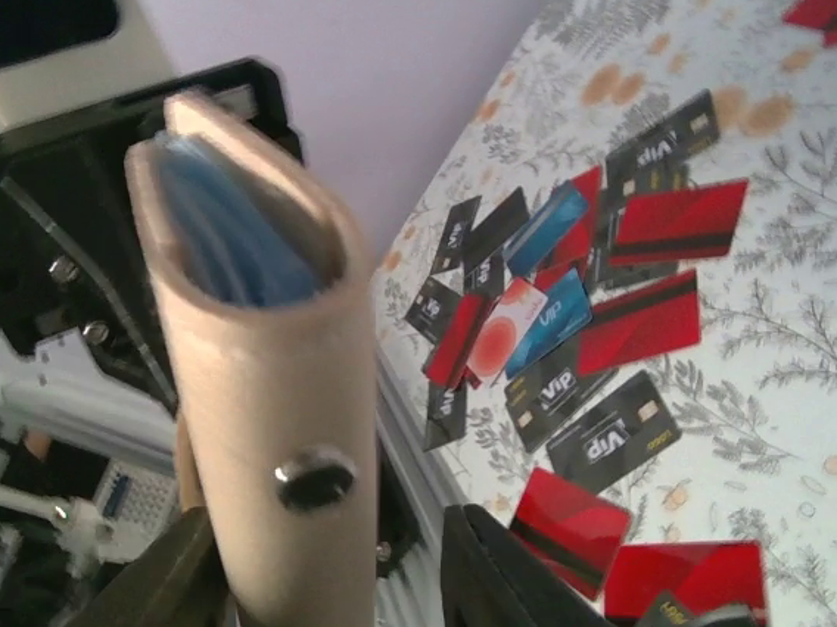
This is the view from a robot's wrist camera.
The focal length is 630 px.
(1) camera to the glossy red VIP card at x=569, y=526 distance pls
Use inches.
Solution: 15.1 inches
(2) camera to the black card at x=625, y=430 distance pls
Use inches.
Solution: 14.9 inches
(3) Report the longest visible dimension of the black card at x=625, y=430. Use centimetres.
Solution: 8.1 centimetres
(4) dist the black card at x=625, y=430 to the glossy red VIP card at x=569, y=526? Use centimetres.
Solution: 6.7 centimetres
